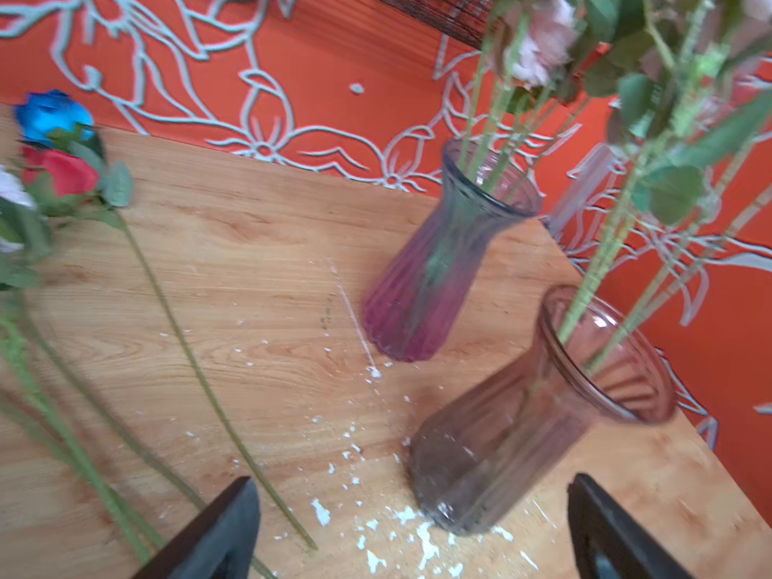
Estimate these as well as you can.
Input: Along the approach axis only, how far from the fingertips to the green stem located at (x=124, y=226)? Round it. Answer in a sentence.
Output: Only counting the approach direction, the green stem located at (x=124, y=226) is forward of the fingertip plane by 31 cm.
Input: What's the sideways correction so the jaws line up with the green stem located at (x=124, y=226)? Round it. Answer in a sentence.
Output: Lining my fingers up with the green stem located at (x=124, y=226) takes a sideways move of 30 cm left.
Input: remaining fingertip advance to the purple vase located at (x=414, y=302)? Round it. Answer in a sentence.
Output: Only counting the approach direction, the purple vase located at (x=414, y=302) is forward of the fingertip plane by 27 cm.
